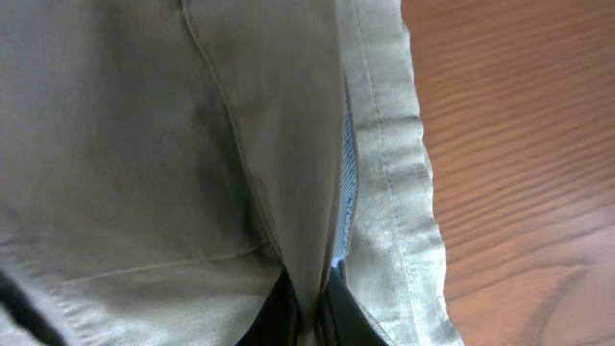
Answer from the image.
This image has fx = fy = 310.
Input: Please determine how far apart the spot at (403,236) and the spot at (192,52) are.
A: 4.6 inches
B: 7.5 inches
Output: A
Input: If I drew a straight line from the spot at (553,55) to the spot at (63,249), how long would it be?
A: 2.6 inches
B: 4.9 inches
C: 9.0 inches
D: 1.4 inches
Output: C
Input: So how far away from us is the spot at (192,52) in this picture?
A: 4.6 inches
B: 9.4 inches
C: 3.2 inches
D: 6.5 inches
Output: A
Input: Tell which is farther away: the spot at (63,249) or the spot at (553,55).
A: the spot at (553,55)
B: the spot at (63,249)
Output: A
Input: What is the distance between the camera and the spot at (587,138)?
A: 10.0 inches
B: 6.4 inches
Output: B
